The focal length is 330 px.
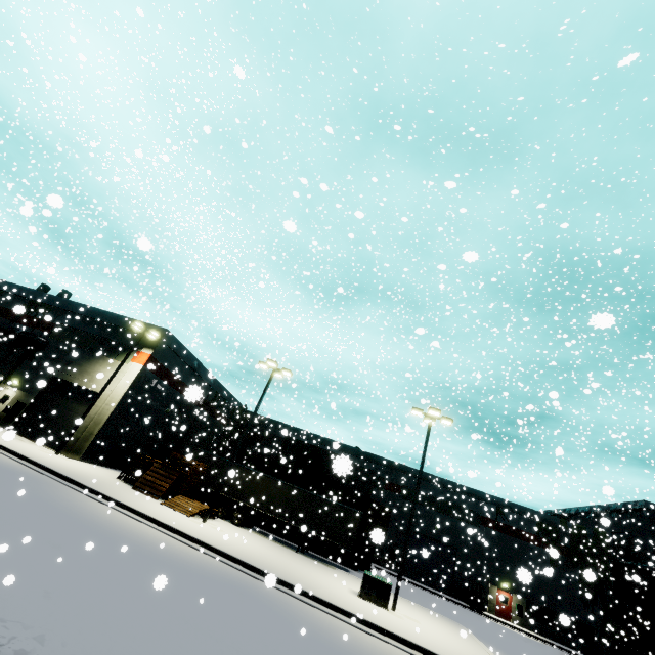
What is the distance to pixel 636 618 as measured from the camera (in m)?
34.6

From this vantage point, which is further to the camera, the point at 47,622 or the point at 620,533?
the point at 620,533

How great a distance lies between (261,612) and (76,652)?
19.6 feet

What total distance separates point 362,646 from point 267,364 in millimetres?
15510

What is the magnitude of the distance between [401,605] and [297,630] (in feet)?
39.1

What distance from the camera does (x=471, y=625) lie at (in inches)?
888

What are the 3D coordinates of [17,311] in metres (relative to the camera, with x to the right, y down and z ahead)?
(-2.49, -0.13, 2.63)

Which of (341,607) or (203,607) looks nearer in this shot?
(203,607)

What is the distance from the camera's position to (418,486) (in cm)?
1811

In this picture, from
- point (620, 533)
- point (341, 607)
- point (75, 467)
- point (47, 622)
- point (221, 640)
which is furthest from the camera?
point (620, 533)

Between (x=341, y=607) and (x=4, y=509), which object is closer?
(x=4, y=509)

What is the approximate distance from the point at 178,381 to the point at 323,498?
55.2 feet

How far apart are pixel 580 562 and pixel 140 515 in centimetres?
4302

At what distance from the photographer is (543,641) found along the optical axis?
1171 inches

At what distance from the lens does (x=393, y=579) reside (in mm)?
30938

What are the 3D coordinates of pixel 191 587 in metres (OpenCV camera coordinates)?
(-3.80, 7.29, 9.17)

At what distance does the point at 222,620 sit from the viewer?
792cm

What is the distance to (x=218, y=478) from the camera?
27.3 m

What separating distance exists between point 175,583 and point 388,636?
8005 mm

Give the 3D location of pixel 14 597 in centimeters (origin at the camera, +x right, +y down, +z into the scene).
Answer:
(-535, 462, 561)

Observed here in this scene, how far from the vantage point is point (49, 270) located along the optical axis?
6617mm

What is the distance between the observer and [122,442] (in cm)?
2600

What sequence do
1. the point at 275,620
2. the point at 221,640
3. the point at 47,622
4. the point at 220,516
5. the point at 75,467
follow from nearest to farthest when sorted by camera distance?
the point at 47,622 < the point at 221,640 < the point at 275,620 < the point at 75,467 < the point at 220,516
